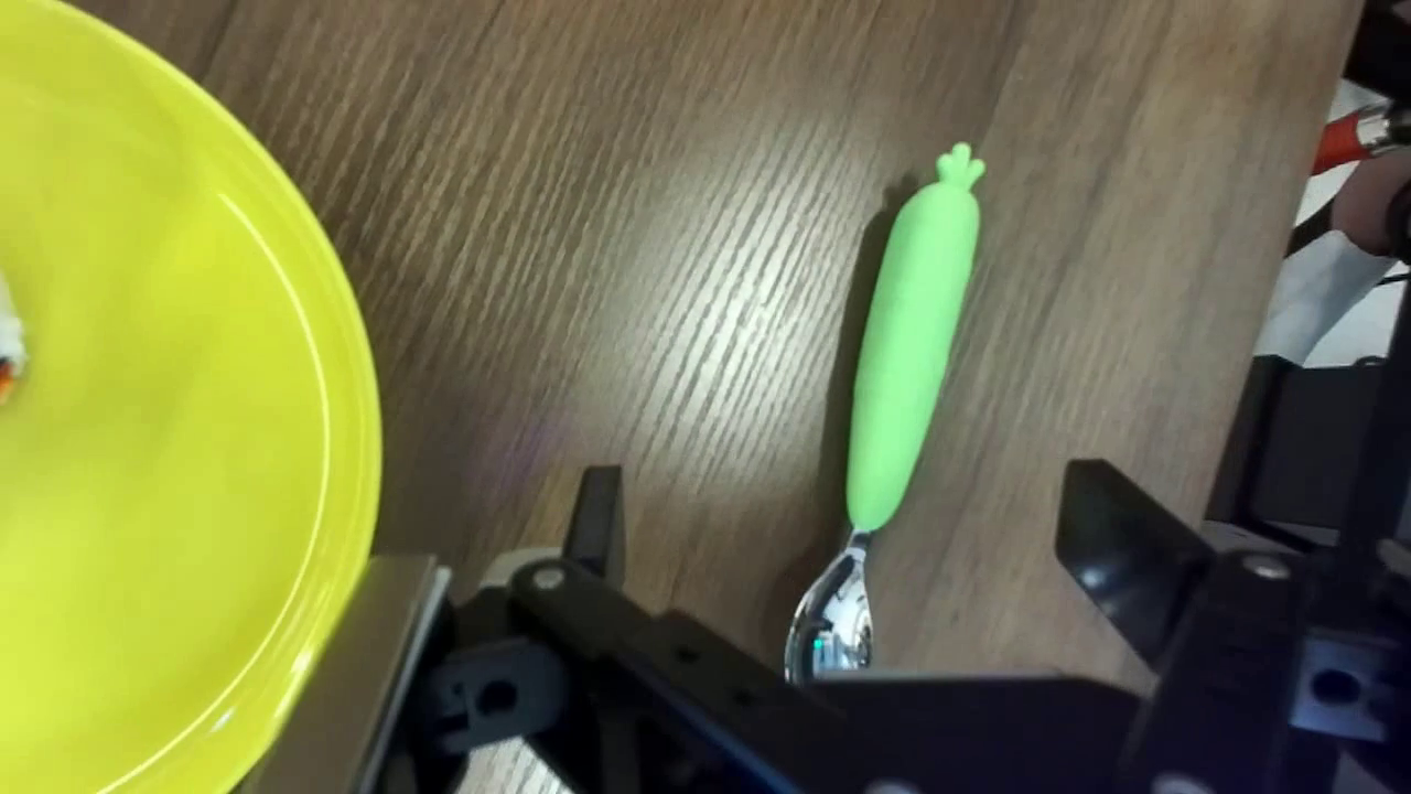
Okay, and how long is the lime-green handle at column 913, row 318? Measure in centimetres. 11 cm
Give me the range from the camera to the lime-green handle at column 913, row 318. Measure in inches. 8 in
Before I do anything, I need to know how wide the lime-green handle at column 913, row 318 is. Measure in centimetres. 2 cm
